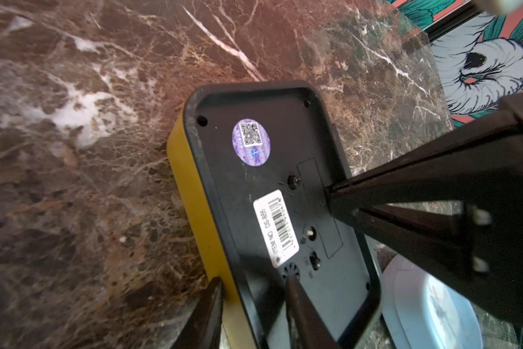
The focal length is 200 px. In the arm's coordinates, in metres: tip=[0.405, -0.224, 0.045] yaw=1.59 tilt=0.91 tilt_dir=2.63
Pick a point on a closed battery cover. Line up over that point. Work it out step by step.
Closed battery cover: pixel (318, 210)
Going straight down, the gripper lands at: (252, 286)
Offset right in the picture ≈ 0.043 m
Offset up in the picture ≈ 0.035 m
Picture right, in the arm's axes = (cos(yaw), sin(yaw)) = (cos(1.59), sin(1.59)) = (-0.019, 1.000)
Picture up, in the arm's axes = (-sin(yaw), cos(yaw)) = (-1.000, -0.019)
Move = offset right × picture right + offset up × picture up = 0.043 × (-0.019, 1.000) + 0.035 × (-1.000, -0.019) = (-0.036, 0.042) m
Goal = tip + move = (0.405, -0.224) + (-0.036, 0.042) = (0.369, -0.182) m
Distance to move = √((-0.036)² + 0.042²) = 0.055 m
Lined up before moving (within 0.02 m)? 0.055 ≥ 0.02, so no
